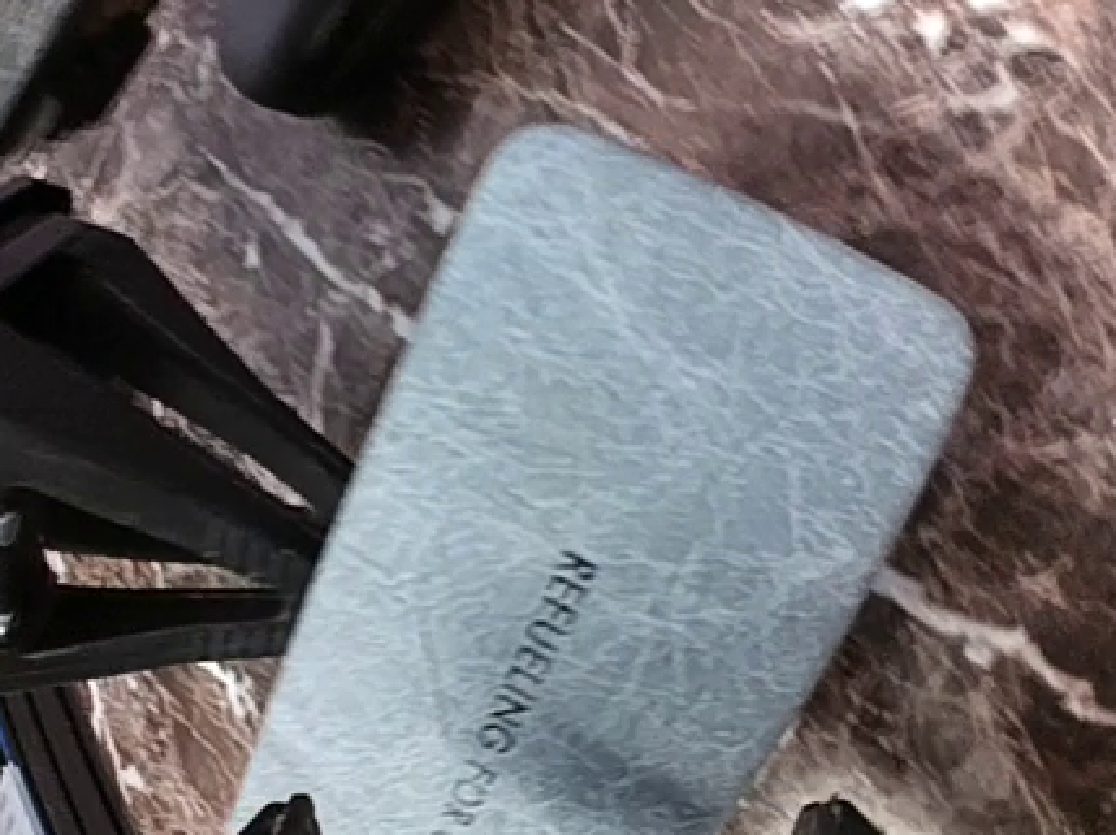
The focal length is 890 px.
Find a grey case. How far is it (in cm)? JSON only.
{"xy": [656, 440], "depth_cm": 10.4}
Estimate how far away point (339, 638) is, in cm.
11.7
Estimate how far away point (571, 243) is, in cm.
10.5
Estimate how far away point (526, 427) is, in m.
0.108
